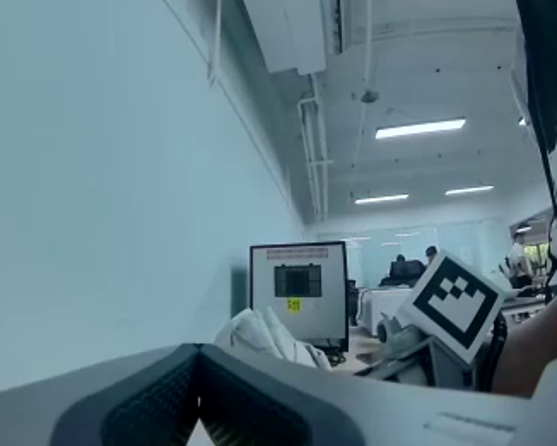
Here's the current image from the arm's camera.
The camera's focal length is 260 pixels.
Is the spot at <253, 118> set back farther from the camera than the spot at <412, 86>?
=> no
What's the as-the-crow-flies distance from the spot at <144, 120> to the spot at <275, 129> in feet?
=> The spot at <275, 129> lies at a distance from the spot at <144, 120> of about 10.4 feet.
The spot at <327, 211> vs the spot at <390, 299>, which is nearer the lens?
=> The nearer to the camera, of the spot at <327, 211> and the spot at <390, 299>, is the spot at <390, 299>.
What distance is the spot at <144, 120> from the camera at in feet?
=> The distance between the lens and the spot at <144, 120> is 2.1 feet.
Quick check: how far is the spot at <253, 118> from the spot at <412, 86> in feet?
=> Going straight from the spot at <253, 118> to the spot at <412, 86> covers 9.5 feet.
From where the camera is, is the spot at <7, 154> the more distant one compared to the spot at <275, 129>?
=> no
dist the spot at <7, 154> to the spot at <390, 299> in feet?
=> The spot at <390, 299> lies at a distance from the spot at <7, 154> of about 5.4 feet.
